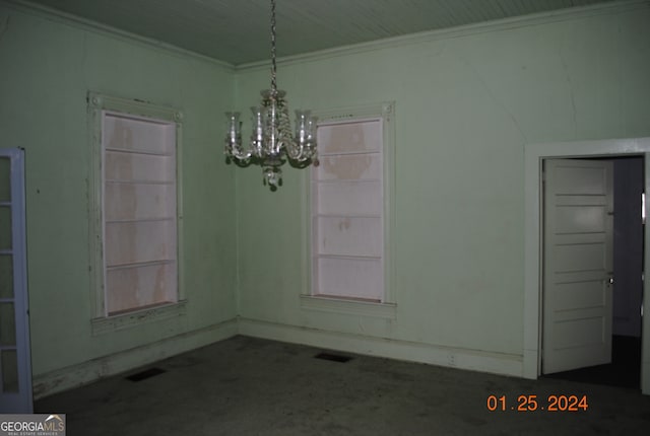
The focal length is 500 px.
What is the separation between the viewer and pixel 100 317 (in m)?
4.67

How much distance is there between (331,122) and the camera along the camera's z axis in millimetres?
5574

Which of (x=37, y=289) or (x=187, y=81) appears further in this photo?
(x=187, y=81)

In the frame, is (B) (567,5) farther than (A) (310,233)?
No

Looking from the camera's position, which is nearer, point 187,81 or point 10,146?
point 10,146

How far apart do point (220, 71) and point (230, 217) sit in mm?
1758

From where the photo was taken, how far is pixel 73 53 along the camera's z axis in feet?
14.6

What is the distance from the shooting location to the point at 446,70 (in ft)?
16.2

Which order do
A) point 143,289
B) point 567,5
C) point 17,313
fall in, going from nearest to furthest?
point 17,313
point 567,5
point 143,289

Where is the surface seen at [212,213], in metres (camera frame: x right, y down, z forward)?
(-1.33, -0.05, 5.93)

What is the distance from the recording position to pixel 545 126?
4.55m

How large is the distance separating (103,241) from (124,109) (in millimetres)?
1294

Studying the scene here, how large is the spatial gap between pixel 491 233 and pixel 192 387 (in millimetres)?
3092

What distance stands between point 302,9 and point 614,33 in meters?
2.67

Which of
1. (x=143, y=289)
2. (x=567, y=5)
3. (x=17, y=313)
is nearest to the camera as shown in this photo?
(x=17, y=313)

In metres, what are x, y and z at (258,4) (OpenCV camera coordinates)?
(-0.55, -1.77, 4.16)

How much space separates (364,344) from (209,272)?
197 centimetres

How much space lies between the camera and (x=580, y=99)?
4.41 m

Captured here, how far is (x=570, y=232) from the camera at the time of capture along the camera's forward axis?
4.77 meters

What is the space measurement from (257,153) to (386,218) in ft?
7.43

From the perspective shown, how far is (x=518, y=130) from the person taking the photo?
15.3 feet

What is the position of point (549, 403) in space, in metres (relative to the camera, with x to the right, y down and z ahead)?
(1.81, 1.49, 4.04)

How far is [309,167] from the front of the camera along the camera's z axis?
5738mm
